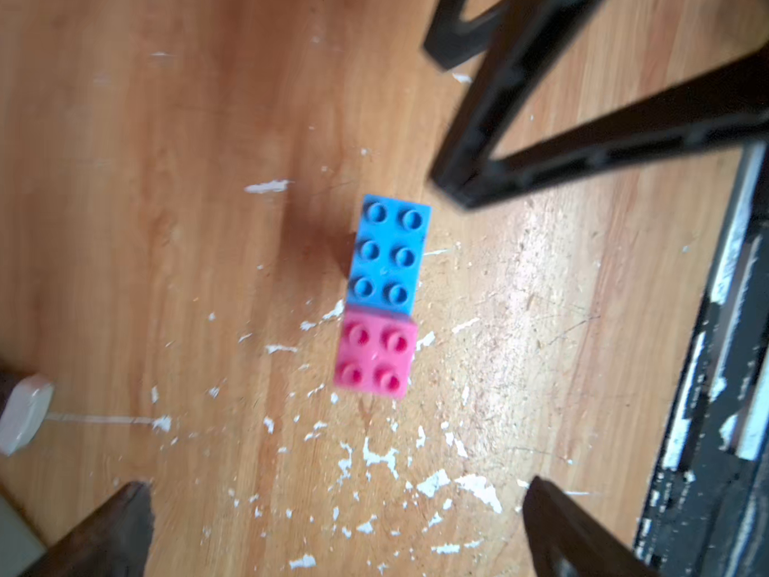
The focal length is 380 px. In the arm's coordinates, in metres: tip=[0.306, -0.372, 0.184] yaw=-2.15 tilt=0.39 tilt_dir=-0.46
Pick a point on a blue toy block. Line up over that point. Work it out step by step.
Blue toy block: pixel (391, 237)
Where the gripper would land: (343, 343)
Error right in the picture ≈ 0.022 m
Error up in the picture ≈ 0.065 m
Picture right, in the arm's axes = (cos(yaw), sin(yaw)) = (cos(-2.15), sin(-2.15)) = (-0.547, -0.837)
Picture up, in the arm's axes = (-sin(yaw), cos(yaw)) = (0.837, -0.547)
Move = error right × picture right + error up × picture up = 0.022 × (-0.547, -0.837) + 0.065 × (0.837, -0.547) = (0.042, -0.054) m
New position = tip + move = (0.306, -0.372) + (0.042, -0.054) = (0.348, -0.426) m
Length of the move = √(0.042² + (-0.054)²) = 0.068 m
Lined up before the move (within 0.02 m)? 0.068 ≥ 0.02, so no
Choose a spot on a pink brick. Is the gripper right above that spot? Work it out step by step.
Pink brick: pixel (376, 347)
Where the gripper would land: (343, 343)
Error right in the picture ≈ 0.016 m
Error up in the picture ≈ 0.021 m
Picture right, in the arm's axes = (cos(yaw), sin(yaw)) = (cos(-2.15), sin(-2.15)) = (-0.547, -0.837)
Picture up, in the arm's axes = (-sin(yaw), cos(yaw)) = (0.837, -0.547)
Move = error right × picture right + error up × picture up = 0.016 × (-0.547, -0.837) + 0.021 × (0.837, -0.547) = (0.009, -0.025) m
New position = tip + move = (0.306, -0.372) + (0.009, -0.025) = (0.315, -0.397) m
Length of the move = √(0.009² + (-0.025)²) = 0.027 m
Lined up (within 0.02 m)? 0.027 ≥ 0.02, so no
